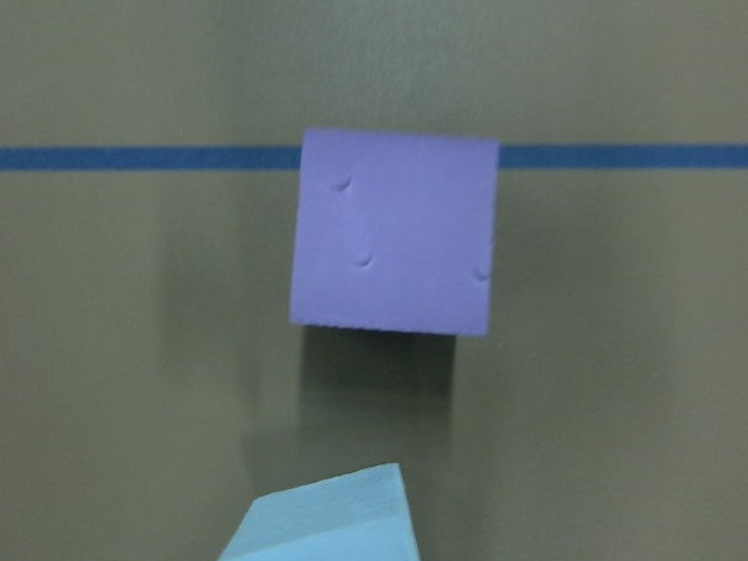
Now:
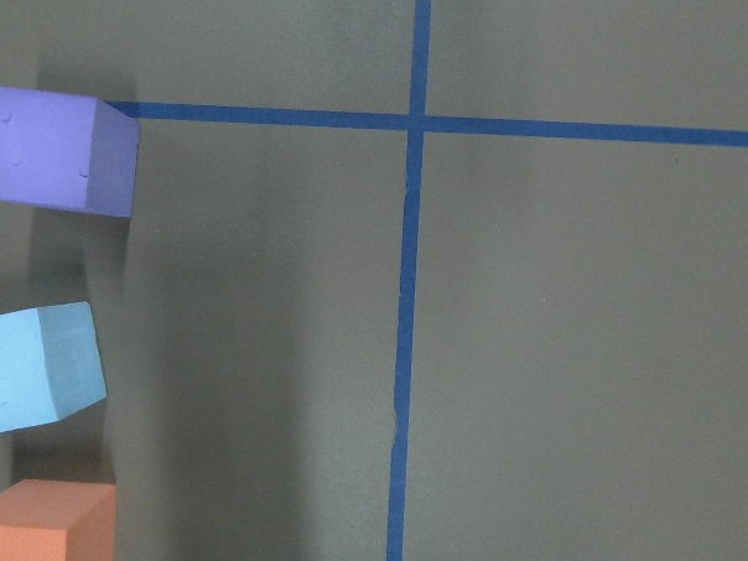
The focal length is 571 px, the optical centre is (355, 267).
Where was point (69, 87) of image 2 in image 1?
[353, 128]
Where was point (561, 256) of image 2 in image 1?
out of view
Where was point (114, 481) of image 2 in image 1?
out of view
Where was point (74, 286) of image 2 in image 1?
[371, 440]
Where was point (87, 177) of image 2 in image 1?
[486, 280]
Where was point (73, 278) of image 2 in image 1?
[367, 427]
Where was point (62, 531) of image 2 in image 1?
out of view
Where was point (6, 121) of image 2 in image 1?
[342, 189]
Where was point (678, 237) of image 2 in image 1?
out of view
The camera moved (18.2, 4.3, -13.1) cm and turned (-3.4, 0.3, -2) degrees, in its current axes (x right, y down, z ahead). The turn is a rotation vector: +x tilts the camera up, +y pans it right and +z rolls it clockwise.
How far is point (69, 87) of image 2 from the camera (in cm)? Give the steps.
In image 1: (353, 128)
Lens distortion: small
Without the rotation = (353, 128) rotated by (3.4, -0.3, 2) degrees = (355, 92)
Shift in x = 355 - 69 = 286 px
Pixels from centre = 355 - 355 = 0 px
Depth = (focal length * move right - pixels from centre * move ahead) / shift = (571 * 18.2 - 0 * (-13.1)) / 286 = (10392.2 - 0) / 286 = 10392.2 / 286 = 36.3 cm
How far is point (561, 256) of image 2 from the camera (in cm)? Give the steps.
In image 1: out of view, so can't triangulate
Estimated depth: about 36.0 cm
